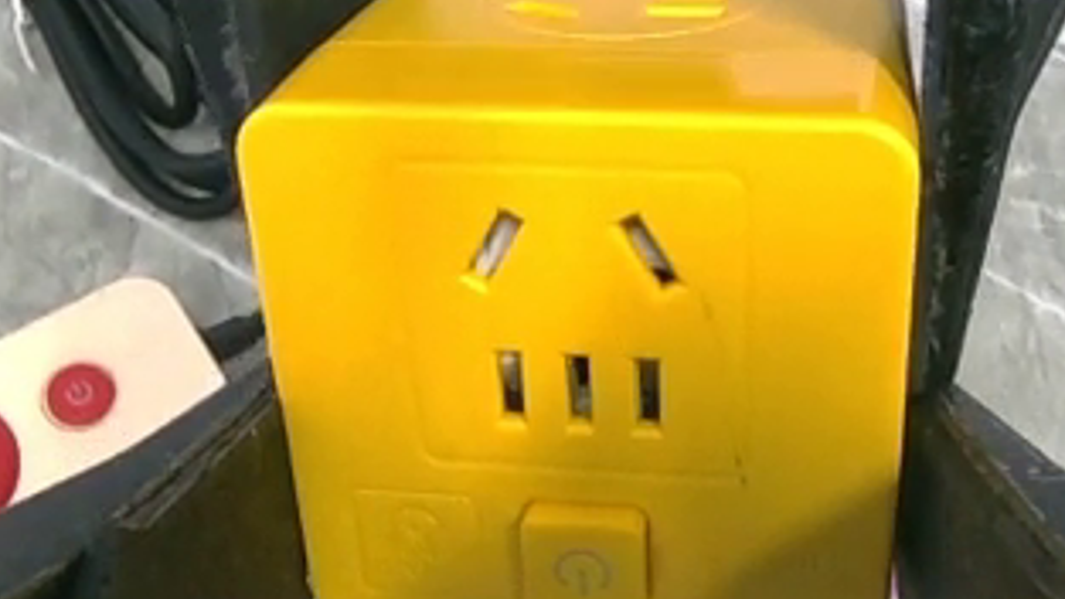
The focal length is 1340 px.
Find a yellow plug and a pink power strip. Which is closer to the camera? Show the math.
Yellow plug: at (580, 202), depth ≈ 11.3 cm
Pink power strip: at (66, 393), depth ≈ 31.8 cm
Comparison: 11.3 < 31.8
Closer: yellow plug
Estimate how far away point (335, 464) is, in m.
0.13
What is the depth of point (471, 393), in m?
0.12
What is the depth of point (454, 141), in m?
0.11
